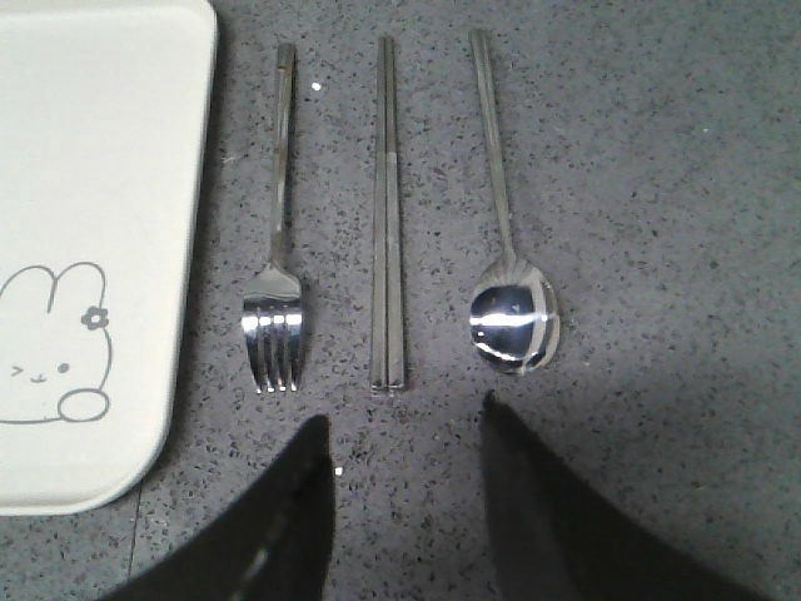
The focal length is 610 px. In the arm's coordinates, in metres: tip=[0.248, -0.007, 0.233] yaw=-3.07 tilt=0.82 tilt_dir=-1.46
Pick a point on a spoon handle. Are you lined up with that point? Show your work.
Spoon handle: at (479, 40)
Going straight down, the gripper lands at: (427, 522)
Error right in the picture ≈ 0.036 m
Error up in the picture ≈ 0.232 m
Picture right, in the arm's axes = (cos(yaw), sin(yaw)) = (cos(-3.07), sin(-3.07)) = (-0.997, -0.072)
Picture up, in the arm's axes = (-sin(yaw), cos(yaw)) = (0.072, -0.997)
Move = error right * picture right + error up * picture up = 0.036 * (-0.997, -0.072) + 0.232 * (0.072, -0.997) = (-0.019, -0.234) m
New position = tip + move = (0.248, -0.007) + (-0.019, -0.234) = (0.229, -0.241) m
Length of the move = sqrt((-0.019)^2 + (-0.234)^2) = 0.235 m
Lined up (within 0.02 m)? 0.235 >= 0.02, so no
